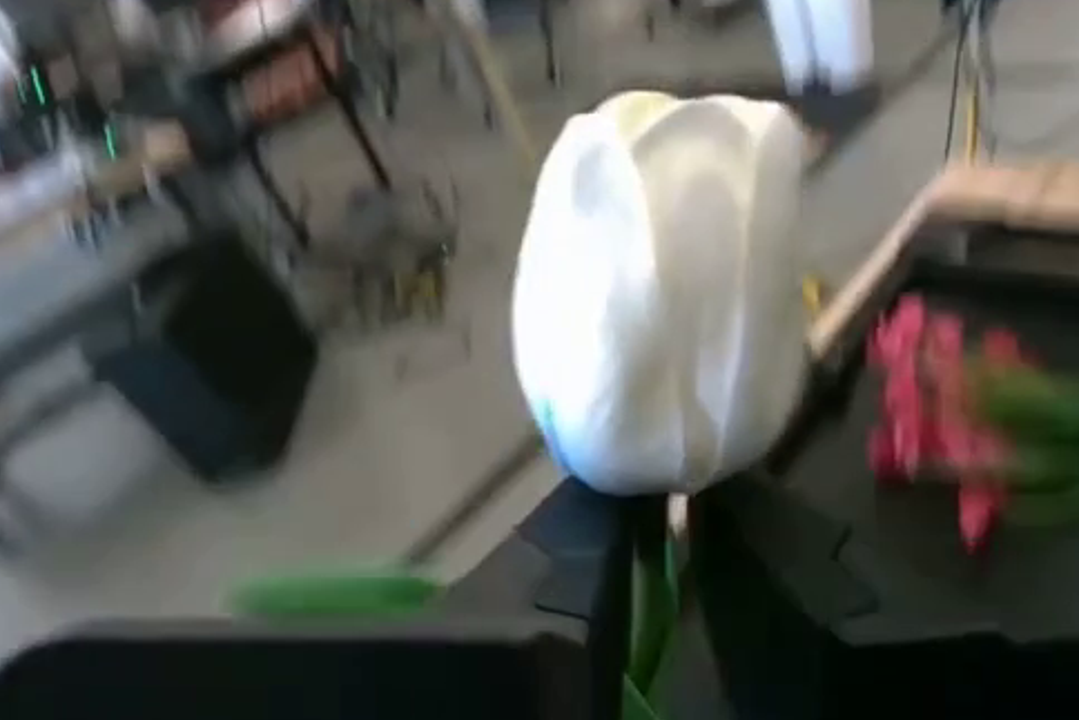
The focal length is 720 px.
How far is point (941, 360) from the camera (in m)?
0.45
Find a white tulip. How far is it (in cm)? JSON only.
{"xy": [660, 290], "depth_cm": 7.7}
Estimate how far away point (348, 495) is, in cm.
187.8
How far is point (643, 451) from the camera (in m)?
0.08
